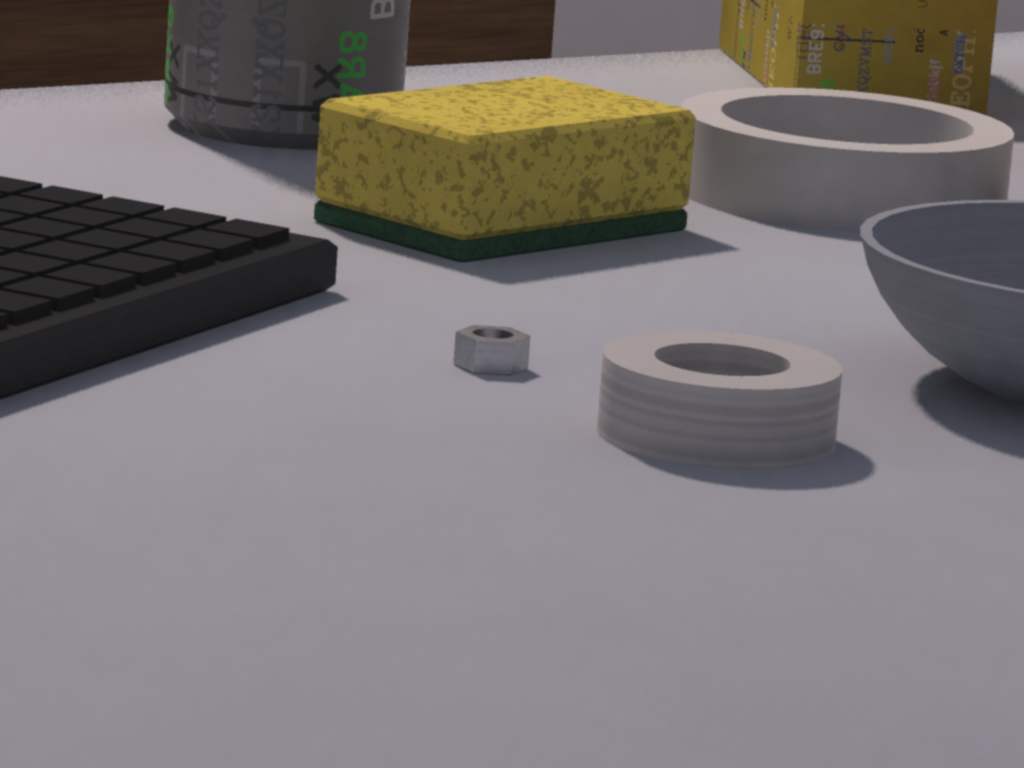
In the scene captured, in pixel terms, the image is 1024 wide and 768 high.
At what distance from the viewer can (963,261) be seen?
1157 mm

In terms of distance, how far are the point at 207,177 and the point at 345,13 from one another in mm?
75

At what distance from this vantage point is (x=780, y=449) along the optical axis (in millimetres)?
1024

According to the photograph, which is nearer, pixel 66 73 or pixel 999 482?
pixel 999 482

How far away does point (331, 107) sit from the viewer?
4.075 ft

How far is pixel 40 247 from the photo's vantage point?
3.665 ft

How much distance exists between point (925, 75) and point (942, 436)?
0.435 m

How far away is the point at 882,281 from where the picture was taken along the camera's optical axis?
43.27 inches

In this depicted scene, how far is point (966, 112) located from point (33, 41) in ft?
1.785

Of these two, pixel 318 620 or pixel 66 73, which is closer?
pixel 318 620

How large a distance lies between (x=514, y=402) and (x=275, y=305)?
3.95 inches

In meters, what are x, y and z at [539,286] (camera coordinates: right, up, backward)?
(0.007, 0.026, -1.194)

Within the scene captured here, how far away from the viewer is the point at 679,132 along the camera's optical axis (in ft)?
4.155

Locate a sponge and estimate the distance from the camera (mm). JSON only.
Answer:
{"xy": [503, 167], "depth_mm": 1217}

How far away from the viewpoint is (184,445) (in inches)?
39.64

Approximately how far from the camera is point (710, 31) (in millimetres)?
4266

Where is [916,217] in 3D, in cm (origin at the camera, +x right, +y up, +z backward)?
(10.4, 4.3, -114.9)

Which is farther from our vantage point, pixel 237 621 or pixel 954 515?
pixel 954 515
